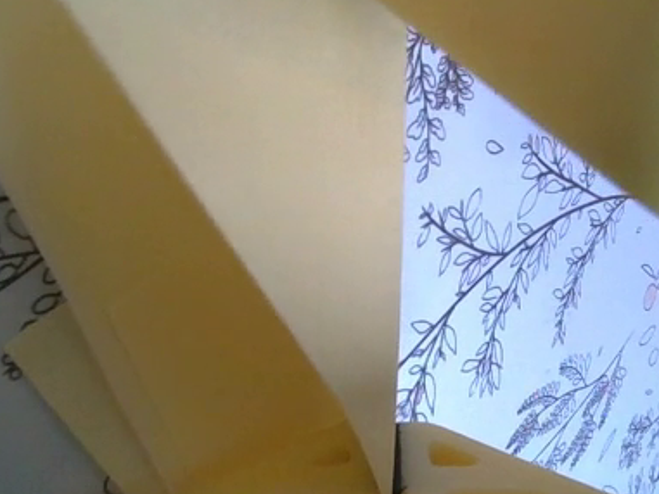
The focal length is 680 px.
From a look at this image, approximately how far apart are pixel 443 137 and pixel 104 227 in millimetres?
61

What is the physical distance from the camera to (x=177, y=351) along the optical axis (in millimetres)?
81

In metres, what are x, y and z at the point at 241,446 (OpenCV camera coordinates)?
(-0.011, 0.026, 0.090)

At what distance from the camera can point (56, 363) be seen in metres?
0.074

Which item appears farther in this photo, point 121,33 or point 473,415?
point 473,415

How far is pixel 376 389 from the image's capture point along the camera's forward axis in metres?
0.086

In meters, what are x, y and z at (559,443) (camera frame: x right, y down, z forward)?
(0.057, 0.048, 0.165)

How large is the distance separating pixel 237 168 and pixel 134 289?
1.8 centimetres

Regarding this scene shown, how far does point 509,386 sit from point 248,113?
3.85 inches

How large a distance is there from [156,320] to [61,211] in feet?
0.054

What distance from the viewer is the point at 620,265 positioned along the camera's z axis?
17.2cm

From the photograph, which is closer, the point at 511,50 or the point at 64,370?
the point at 511,50

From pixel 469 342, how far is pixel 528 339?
0.022 m

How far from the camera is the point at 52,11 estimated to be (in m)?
0.061

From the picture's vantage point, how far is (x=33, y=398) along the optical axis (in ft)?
0.241

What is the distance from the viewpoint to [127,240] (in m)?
0.073

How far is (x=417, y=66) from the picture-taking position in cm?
10.4

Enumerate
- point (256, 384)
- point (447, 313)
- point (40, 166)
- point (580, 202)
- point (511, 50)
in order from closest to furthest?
point (511, 50)
point (40, 166)
point (256, 384)
point (447, 313)
point (580, 202)

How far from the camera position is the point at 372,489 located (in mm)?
72

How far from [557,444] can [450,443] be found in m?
0.095

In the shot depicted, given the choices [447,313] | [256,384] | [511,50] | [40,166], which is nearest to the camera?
[511,50]

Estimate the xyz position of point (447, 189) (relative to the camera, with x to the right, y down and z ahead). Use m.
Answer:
(0.020, -0.010, 0.115)
